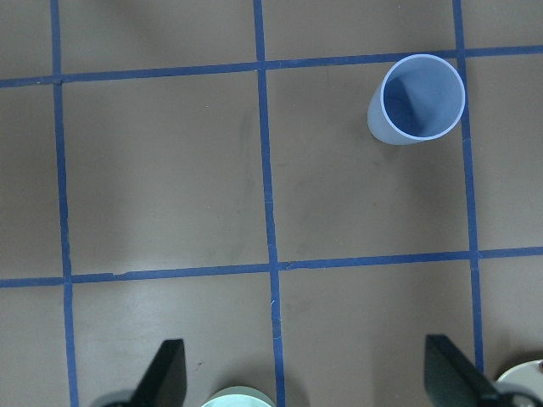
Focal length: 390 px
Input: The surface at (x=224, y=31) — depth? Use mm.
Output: 464
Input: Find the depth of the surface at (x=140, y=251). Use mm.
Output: 466
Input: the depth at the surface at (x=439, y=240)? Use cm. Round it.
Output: 46
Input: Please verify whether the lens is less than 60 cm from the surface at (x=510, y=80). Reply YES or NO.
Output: YES
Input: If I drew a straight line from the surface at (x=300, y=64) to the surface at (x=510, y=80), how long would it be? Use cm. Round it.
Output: 25
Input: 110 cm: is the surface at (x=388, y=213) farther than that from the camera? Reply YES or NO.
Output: NO
